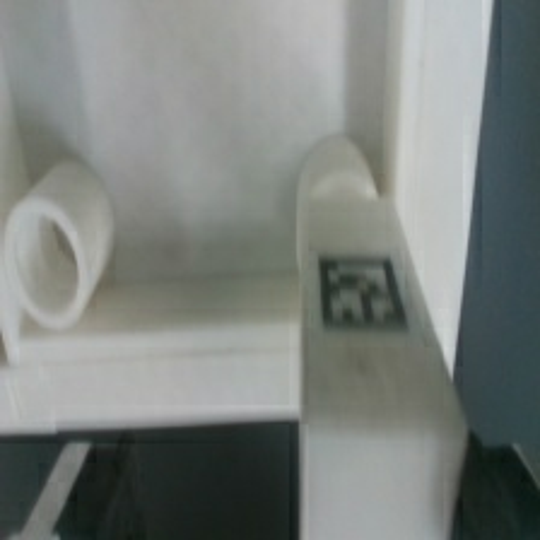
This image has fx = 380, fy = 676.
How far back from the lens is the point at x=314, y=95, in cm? Somewhere near 15.3cm.
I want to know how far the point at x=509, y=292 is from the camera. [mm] It's 176mm away.
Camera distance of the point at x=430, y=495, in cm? Somewhere near 7.8cm.
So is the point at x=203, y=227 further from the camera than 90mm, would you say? Yep
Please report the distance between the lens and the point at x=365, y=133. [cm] About 15.6cm.
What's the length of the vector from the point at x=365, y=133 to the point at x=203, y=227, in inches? roughly 2.9in
